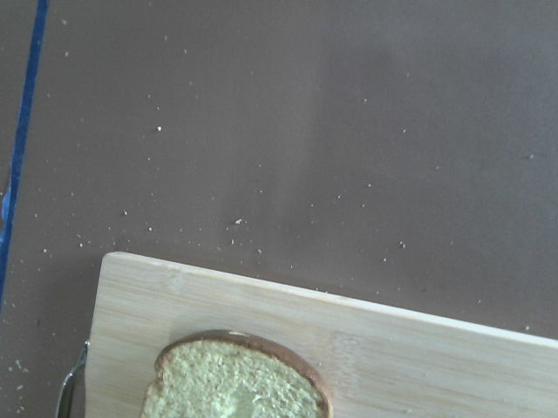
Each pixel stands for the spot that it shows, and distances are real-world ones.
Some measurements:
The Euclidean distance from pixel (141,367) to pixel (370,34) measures 10.0 inches.
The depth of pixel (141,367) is 10.1 inches.
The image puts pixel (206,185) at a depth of 10.5 inches.
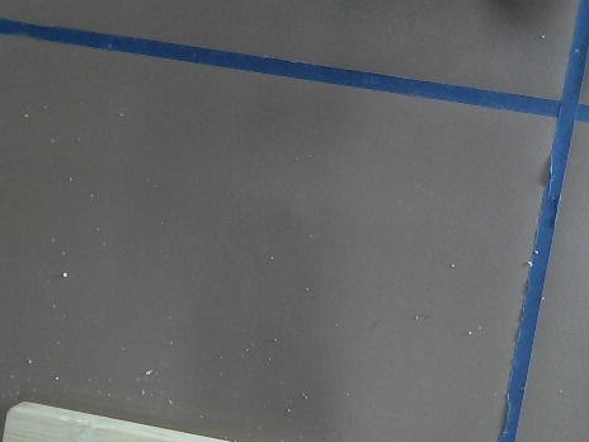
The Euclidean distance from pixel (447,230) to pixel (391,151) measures 2.4 inches.
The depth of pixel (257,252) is 14.7 inches.
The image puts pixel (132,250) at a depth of 15.1 inches.
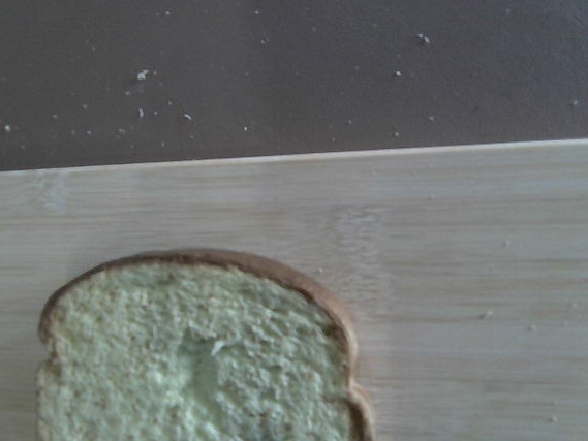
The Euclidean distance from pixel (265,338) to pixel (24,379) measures 4.1 inches.
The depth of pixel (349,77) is 6.5 inches.
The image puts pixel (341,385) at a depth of 5.6 inches.
